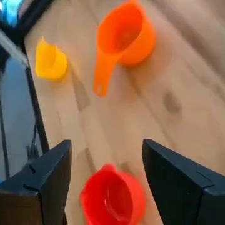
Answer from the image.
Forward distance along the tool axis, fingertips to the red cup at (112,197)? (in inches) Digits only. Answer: 5.4
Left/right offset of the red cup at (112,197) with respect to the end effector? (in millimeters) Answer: right: 22
